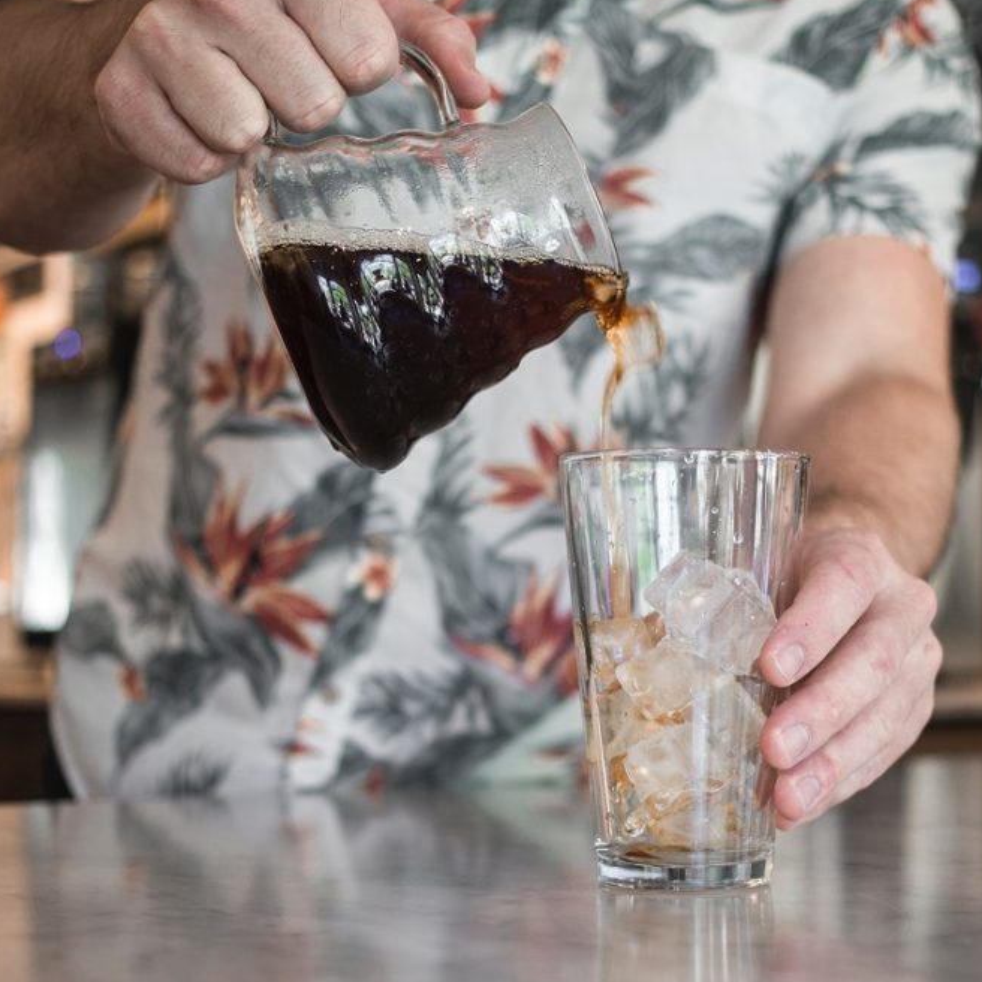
Operator: What is the direct line distance between the tall glass seen at <681, 653> and the ice cube seen at <713, 610>?
Robot: 0.7 inches.
Operator: How far is pixel <368, 222> from the glass pitcher seen at <424, 264>?
Robot: 0.9 inches.
Operator: Camera distance of the tall glass seen at <681, 653>?
Robot: 40.0 inches.
Operator: Pixel <482, 566> farther than the ice cube seen at <713, 610> by?
Robot: 19.1 inches.
Operator: In the actual world, pixel <669, 75> is how far from pixel <580, 373>?
Robot: 6.2 inches.
Operator: Which of pixel <669, 75> and the glass pitcher is at the front, depth-wise?
Robot: The glass pitcher.
